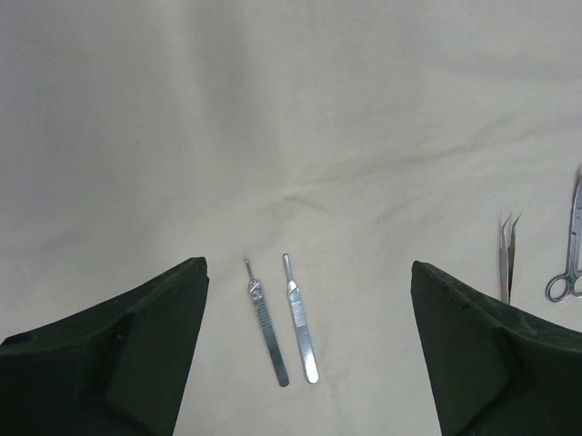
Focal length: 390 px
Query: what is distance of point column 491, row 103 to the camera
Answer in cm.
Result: Approximately 29 cm.
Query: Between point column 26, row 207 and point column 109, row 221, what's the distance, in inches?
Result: It's about 2 in.
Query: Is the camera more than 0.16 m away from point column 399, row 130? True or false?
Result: true
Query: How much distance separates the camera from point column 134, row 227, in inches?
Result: Around 11 in.
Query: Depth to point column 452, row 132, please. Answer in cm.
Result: It's roughly 30 cm from the lens.
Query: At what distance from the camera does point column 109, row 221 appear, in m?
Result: The depth is 0.27 m.
